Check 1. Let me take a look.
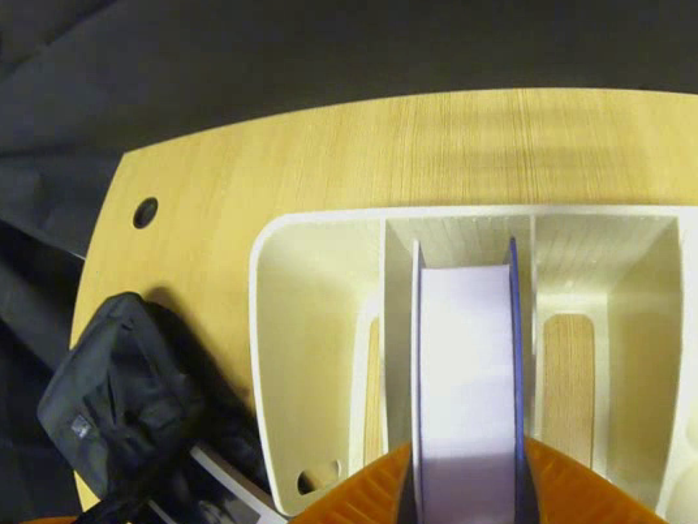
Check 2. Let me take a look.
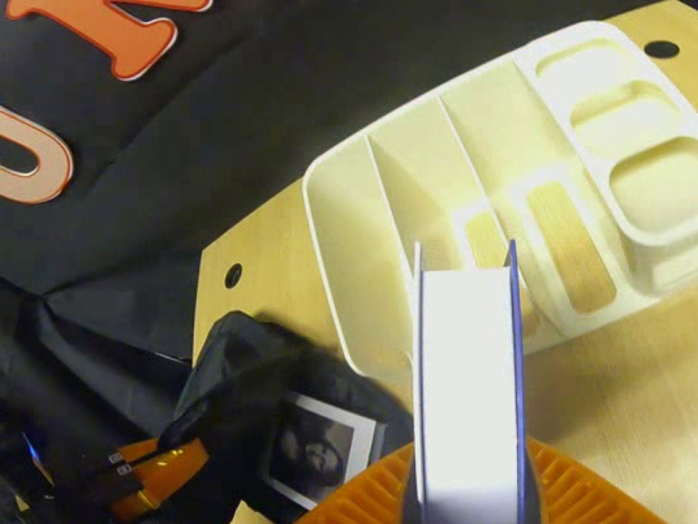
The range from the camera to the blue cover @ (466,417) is 0.121 m.
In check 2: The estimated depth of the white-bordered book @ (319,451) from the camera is 0.438 m.
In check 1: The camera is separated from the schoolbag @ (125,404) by 0.392 m.
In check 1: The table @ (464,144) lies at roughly 0.436 m from the camera.
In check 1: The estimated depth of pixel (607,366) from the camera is 0.299 m.
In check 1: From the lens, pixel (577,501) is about 0.081 m away.
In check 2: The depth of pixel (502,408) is 0.119 m.
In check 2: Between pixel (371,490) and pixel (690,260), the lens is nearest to pixel (371,490).
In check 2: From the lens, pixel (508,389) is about 0.121 m away.
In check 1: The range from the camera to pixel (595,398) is 0.294 m.
